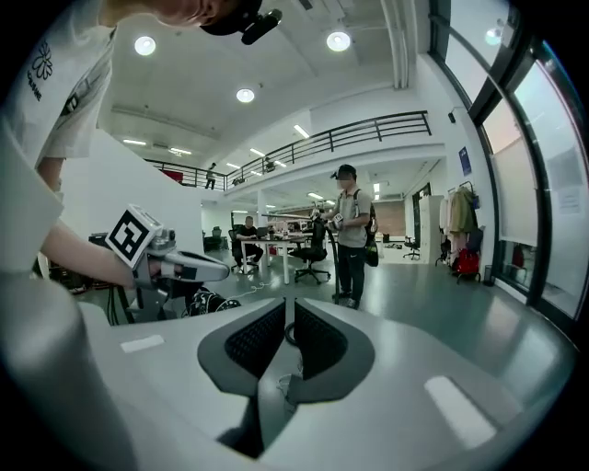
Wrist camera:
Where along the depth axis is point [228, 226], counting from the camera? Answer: 7.16 metres.
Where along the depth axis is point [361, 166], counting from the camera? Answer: 2.96 metres.
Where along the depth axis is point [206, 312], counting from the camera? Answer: 0.89 metres.
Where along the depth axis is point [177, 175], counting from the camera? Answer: 4.18 metres.
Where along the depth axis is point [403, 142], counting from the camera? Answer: 2.15 metres.
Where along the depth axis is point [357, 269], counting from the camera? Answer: 1.42 metres.
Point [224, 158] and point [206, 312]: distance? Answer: 7.36 metres.
